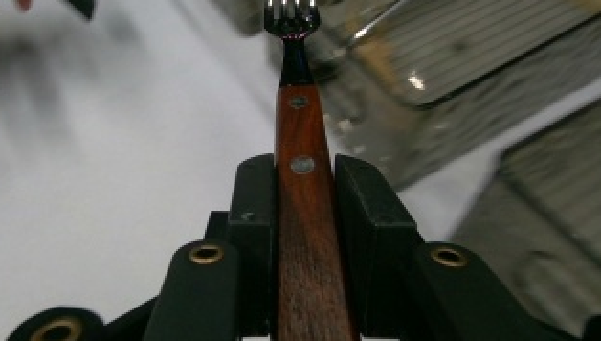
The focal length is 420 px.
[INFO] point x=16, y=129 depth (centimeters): 28.8
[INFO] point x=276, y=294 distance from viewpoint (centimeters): 7.4
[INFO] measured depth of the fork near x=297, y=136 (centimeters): 11.5
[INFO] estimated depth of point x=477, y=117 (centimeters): 23.4
